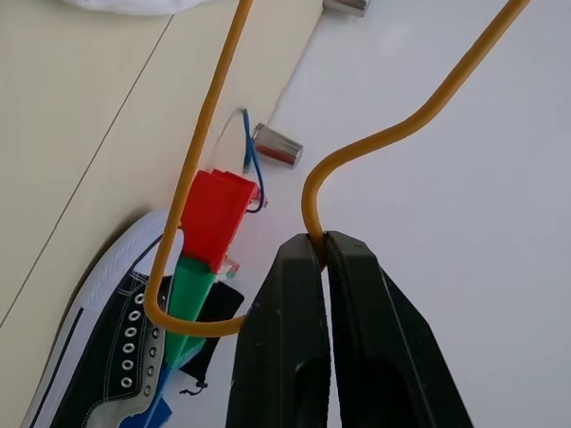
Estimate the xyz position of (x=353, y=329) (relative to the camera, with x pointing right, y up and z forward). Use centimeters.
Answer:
(1.2, -2.0, 6.4)

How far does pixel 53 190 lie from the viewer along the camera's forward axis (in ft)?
0.751

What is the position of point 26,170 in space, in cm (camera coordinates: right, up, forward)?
(-14.4, 2.4, 20.4)

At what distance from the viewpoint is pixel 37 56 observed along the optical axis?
0.180 meters

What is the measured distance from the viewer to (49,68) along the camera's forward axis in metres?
0.189

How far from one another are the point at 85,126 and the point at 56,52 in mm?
53

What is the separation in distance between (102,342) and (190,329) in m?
0.245

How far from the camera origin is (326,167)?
10.1 cm

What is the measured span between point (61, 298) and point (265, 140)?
416 mm

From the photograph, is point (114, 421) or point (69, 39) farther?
point (114, 421)

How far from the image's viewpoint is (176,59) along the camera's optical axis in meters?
0.299

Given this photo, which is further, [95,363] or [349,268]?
[95,363]

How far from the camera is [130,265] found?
0.307m

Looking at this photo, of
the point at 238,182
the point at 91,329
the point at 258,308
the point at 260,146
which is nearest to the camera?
the point at 258,308

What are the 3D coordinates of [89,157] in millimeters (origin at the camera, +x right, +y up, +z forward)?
(-132, 38, 248)

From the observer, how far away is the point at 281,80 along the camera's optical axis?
0.659 metres

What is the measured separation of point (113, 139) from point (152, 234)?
93 mm

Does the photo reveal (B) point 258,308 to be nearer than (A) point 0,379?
Yes

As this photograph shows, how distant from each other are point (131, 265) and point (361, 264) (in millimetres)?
273

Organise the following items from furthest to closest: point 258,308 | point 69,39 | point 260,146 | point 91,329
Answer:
point 260,146
point 91,329
point 69,39
point 258,308

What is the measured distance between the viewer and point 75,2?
0.174 meters

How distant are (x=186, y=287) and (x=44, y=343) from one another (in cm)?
16.1

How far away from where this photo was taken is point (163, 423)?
51.1cm
